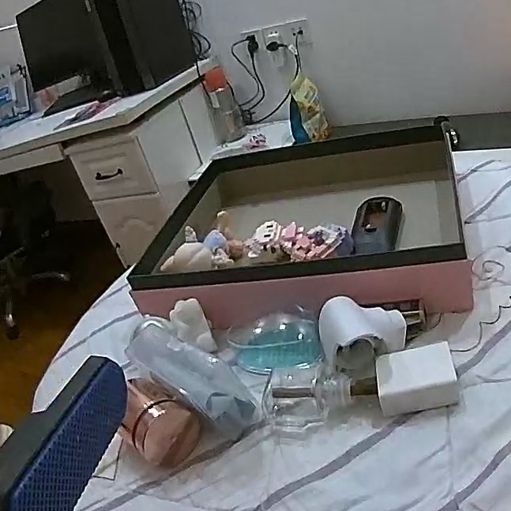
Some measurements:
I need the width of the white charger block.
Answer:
approximately 4.8 cm
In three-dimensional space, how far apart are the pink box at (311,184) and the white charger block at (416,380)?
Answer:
approximately 32.8 cm
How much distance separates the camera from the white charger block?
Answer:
approximately 28.3 cm
